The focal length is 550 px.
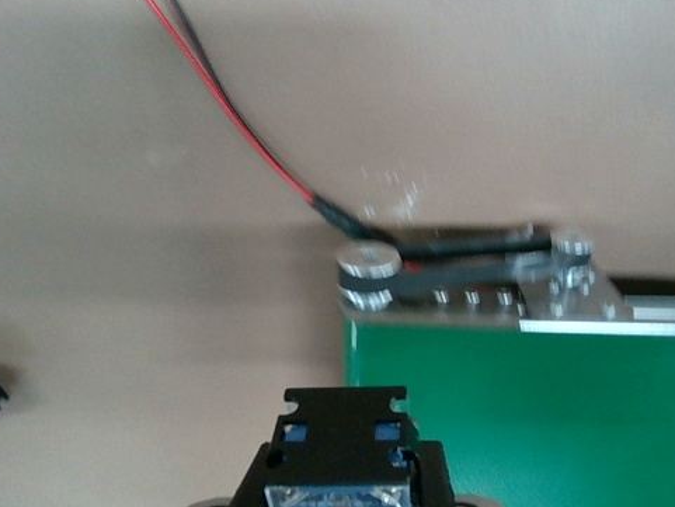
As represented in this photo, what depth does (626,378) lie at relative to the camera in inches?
9.78

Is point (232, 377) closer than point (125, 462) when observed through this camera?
Yes

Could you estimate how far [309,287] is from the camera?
315 mm

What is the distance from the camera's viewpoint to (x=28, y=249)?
1.038 ft

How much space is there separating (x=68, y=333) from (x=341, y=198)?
18.8cm

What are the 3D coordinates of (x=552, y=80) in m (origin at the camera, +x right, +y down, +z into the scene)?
(0.104, -0.084, 0.256)

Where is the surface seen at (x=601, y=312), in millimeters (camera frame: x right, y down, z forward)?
(123, 27, 242)

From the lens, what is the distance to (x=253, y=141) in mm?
277

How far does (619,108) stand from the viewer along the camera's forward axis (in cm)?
25.9

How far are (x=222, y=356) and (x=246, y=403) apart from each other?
3.9 cm

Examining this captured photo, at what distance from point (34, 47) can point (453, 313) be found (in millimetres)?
231

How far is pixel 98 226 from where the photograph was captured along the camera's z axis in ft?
1.01

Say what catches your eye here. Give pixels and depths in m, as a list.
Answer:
- long dark-green conveyor belt (564, 443): 0.268 m

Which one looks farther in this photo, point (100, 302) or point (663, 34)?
point (100, 302)

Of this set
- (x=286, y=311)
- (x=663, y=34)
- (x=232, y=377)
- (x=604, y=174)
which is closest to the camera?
(x=663, y=34)

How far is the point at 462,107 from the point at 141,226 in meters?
0.18

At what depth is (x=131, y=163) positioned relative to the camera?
0.951 feet

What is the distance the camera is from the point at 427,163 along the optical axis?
0.914ft
